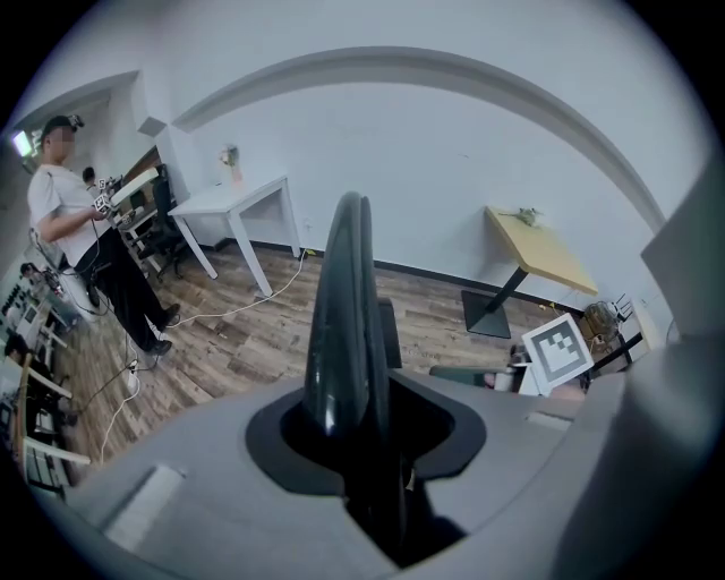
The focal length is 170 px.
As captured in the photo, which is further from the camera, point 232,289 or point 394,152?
point 232,289

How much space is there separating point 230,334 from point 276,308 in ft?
1.324

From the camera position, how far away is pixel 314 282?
1.406 m

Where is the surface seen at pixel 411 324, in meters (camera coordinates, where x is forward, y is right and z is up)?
(1.169, 0.354, -0.266)

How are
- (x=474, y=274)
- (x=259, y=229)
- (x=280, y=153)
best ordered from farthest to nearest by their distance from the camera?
1. (x=259, y=229)
2. (x=474, y=274)
3. (x=280, y=153)

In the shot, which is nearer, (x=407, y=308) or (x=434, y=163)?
(x=434, y=163)

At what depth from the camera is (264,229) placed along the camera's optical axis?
5.022ft

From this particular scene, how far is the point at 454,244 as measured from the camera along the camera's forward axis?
46.53 inches

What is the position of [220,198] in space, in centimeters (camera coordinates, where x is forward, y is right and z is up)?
(84.8, -91.7, 57.4)

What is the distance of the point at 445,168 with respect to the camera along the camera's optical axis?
83.8cm

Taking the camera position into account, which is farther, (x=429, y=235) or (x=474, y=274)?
(x=474, y=274)

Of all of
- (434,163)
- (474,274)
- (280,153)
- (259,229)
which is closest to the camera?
(434,163)

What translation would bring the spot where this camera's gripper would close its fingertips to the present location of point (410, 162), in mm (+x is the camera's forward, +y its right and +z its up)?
(763, 285, 802)

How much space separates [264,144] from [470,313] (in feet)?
6.631

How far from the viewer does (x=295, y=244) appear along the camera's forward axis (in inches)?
59.71

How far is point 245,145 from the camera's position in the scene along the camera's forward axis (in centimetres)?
94.0

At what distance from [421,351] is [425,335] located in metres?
0.122

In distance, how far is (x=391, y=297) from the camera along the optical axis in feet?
4.353

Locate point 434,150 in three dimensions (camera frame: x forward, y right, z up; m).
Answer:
(0.783, 0.417, 0.788)

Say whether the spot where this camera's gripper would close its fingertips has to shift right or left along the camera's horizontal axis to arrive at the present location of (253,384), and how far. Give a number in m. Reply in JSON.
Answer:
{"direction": "left", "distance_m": 0.663}

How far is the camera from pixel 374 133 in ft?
2.604

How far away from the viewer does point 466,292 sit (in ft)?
4.432

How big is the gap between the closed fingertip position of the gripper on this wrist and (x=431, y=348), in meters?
1.102

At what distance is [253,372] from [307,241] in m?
1.156

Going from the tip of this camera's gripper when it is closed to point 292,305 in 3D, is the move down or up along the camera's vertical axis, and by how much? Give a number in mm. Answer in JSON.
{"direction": "down", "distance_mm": 86}

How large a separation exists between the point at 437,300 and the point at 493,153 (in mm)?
1090

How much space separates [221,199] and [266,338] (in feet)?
3.147
